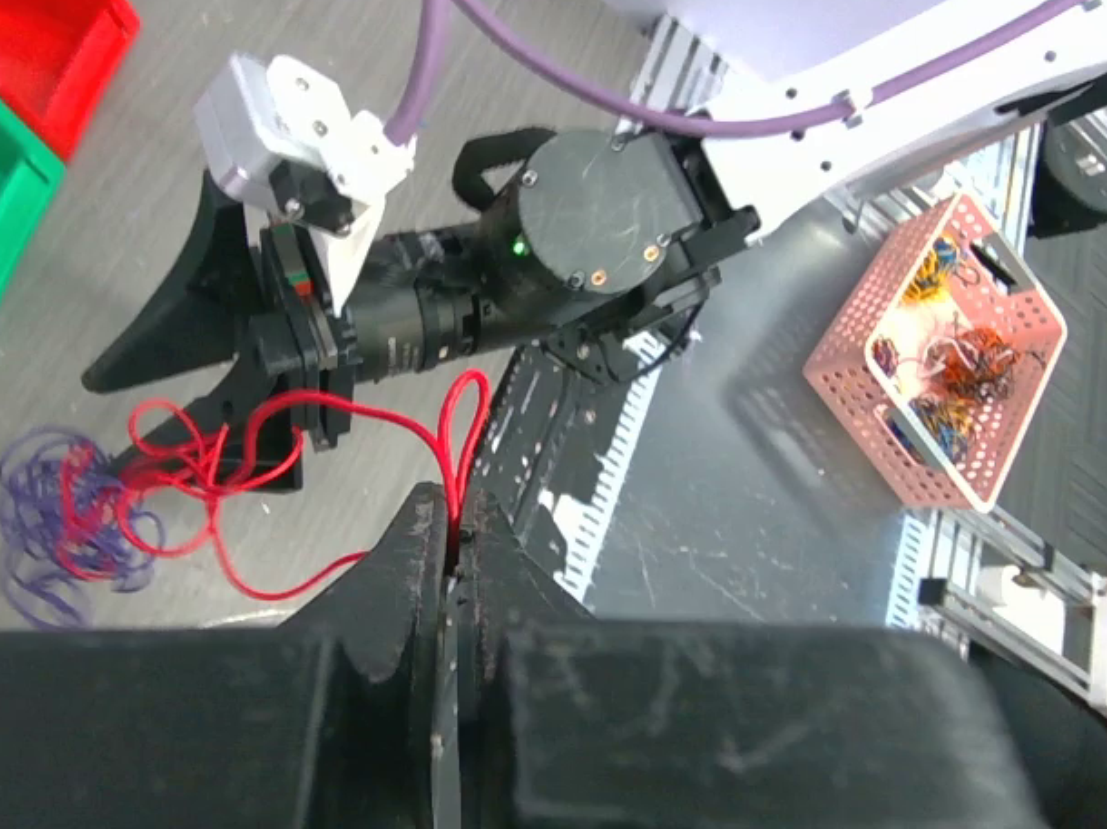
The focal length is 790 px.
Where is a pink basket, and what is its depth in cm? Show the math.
Pixel: (868, 394)
Opposite edges: (872, 264), (1016, 448)
Size in the image = sqrt((1016 - 872)^2 + (448 - 264)^2) = 234 px
True size ≈ 23.2 cm
Depth = focal length * true size / size in the image = 790 * 23.2 / 234 = 78.3 cm
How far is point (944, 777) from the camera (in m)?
0.031
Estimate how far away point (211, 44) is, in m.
0.578
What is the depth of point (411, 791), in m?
0.064
